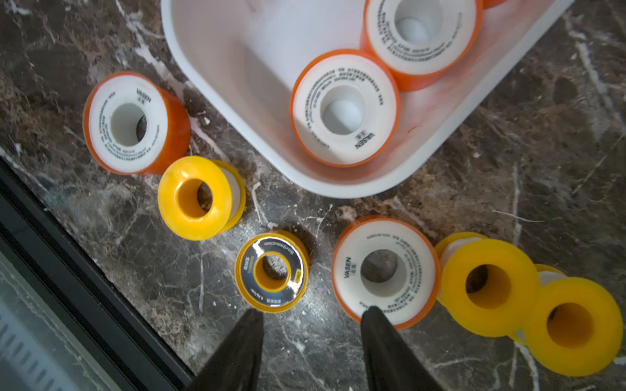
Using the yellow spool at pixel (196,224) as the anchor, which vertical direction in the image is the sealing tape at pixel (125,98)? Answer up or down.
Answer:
up
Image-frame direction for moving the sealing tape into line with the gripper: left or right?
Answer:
right
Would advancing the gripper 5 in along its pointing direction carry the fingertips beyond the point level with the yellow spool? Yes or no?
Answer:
yes
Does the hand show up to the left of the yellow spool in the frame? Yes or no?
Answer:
no
